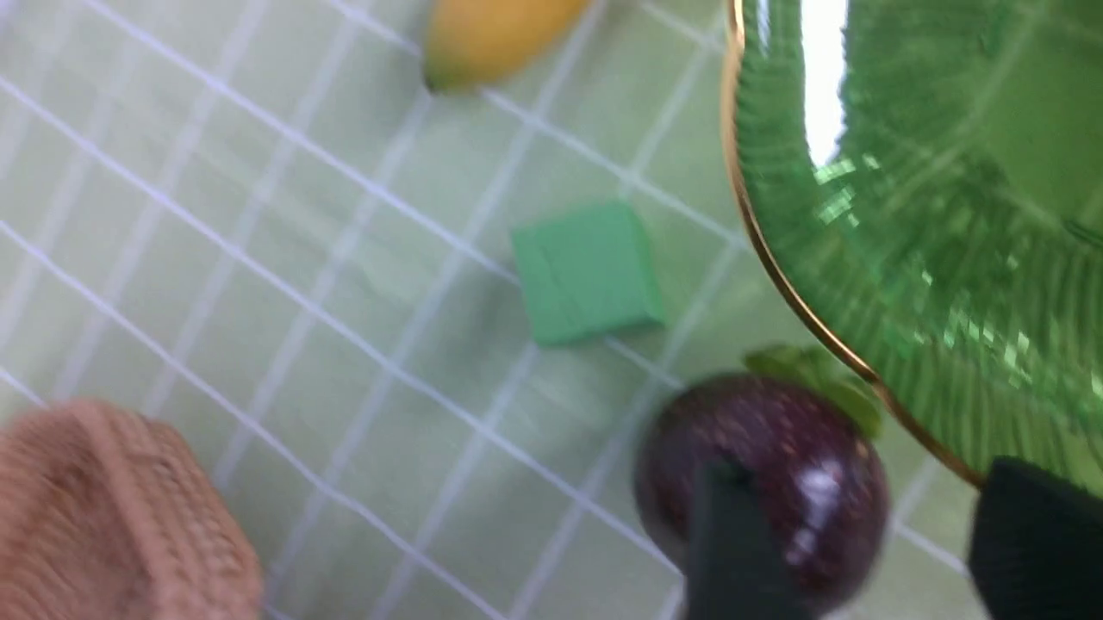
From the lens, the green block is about 0.222 m away.
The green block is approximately 0.039 m in width.
